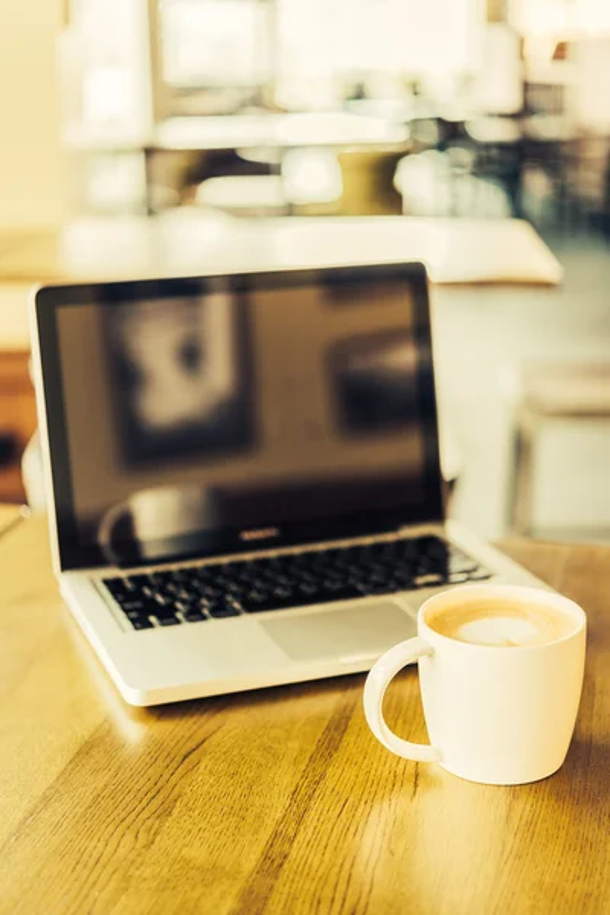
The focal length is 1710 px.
Measured from the camera, the farther of the white ceramic mug and the laptop keyboard is the laptop keyboard.
In this image, the depth of the laptop seen at (247,475) is roughly 1.27 meters.
The distance from the camera to the black screen bezel comes out to 1.27 meters.
The surface at (273,409) is at a depth of 1.27 meters.
The camera depth at the surface at (278,519) is 1.27 meters.
